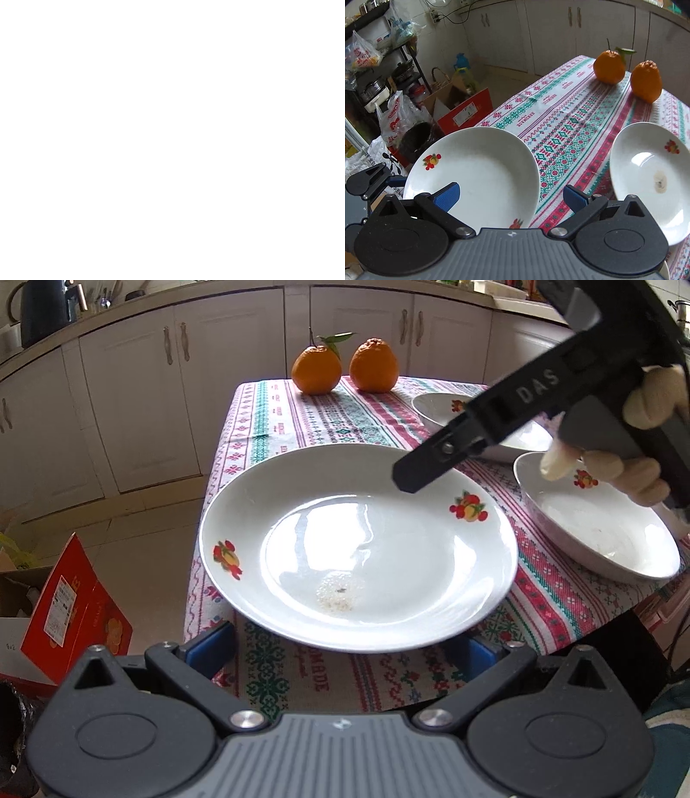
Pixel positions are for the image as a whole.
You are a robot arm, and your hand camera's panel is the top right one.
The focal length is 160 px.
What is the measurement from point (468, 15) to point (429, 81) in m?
0.798

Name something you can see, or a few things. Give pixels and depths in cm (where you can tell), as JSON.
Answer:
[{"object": "plate", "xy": [474, 178], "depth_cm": 21.5}, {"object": "bowl", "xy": [651, 185]}]

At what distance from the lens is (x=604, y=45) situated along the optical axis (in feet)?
2.280

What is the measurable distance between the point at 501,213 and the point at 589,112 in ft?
0.726

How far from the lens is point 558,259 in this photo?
4.1 cm

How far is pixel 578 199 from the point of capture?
0.103 metres

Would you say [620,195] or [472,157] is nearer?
[620,195]

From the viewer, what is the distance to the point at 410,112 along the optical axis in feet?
2.959

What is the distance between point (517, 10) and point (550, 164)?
1228 millimetres

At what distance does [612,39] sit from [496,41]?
102.6cm

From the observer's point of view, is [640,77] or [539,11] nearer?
[640,77]

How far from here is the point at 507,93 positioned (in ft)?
4.449

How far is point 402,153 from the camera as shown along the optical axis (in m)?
0.753

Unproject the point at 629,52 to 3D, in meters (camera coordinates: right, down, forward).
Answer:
(0.243, -0.197, 0.220)

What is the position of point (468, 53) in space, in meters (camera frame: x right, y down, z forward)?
(-0.493, -1.055, 1.537)

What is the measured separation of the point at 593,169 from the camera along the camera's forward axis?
0.193m

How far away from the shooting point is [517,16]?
909 mm

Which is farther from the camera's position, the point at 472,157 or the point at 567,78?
the point at 567,78
